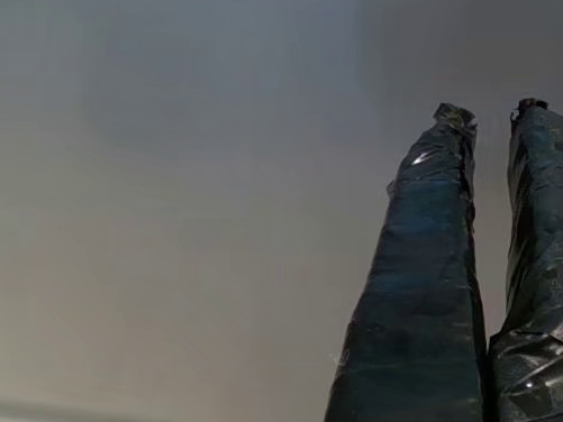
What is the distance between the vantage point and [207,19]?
18.8 centimetres

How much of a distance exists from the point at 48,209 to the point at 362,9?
5.46 inches

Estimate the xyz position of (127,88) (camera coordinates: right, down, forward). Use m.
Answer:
(-0.042, -0.034, 0.211)

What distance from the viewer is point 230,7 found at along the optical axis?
0.183m

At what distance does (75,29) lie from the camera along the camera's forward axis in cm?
20.1

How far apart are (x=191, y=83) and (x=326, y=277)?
0.086 m

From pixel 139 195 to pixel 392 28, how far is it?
0.107 meters

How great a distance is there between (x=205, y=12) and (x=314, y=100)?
0.117 ft

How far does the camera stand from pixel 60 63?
0.211 m

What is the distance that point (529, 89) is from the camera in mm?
177

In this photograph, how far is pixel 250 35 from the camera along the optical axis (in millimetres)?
188

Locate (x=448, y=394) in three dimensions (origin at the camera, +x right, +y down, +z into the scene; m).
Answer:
(0.019, 0.021, 0.081)

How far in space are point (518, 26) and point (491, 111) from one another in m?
0.026

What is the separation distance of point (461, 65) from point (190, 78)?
0.240 feet

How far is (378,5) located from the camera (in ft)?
0.564

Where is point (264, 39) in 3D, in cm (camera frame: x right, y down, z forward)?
(-0.4, -4.3, 18.8)

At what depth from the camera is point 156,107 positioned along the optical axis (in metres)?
0.214

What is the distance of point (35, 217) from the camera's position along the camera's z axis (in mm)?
266
